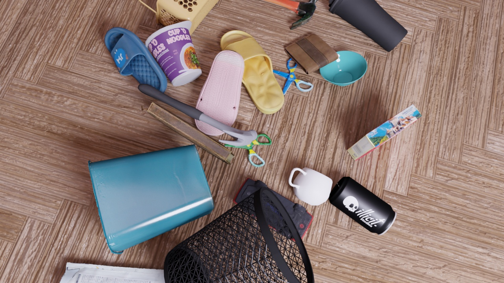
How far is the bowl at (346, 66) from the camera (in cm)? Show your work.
Edges: (329, 82), (359, 53)
Actual size parallel to the image plane ≈ 11.0 cm
Apparent size = √((359 - 329)² + (82 - 53)²) = 42 px
Focal length ≈ 360 px
Distance = focal length × actual size / apparent size = 360 × 11.0 / 42 = 94.3 cm
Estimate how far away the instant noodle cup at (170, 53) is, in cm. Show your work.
Edges: (166, 26), (182, 85)
Actual size parallel to the image plane ≈ 15.7 cm
Apparent size = √((182 - 166)² + (85 - 26)²) = 61 px
Distance = focal length × actual size / apparent size = 360 × 15.7 / 61 = 92.7 cm
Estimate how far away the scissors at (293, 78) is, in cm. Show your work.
Edges: (287, 60), (309, 91)
Actual size parallel to the image plane ≈ 10.4 cm
Apparent size = √((309 - 287)² + (91 - 60)²) = 38 px
Distance = focal length × actual size / apparent size = 360 × 10.4 / 38 = 98.5 cm
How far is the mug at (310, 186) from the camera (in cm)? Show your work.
Edges: (289, 176), (329, 195)
Actual size parallel to the image plane ≈ 10.6 cm
Apparent size = √((329 - 289)² + (195 - 176)²) = 44 px
Distance = focal length × actual size / apparent size = 360 × 10.6 / 44 = 86.7 cm
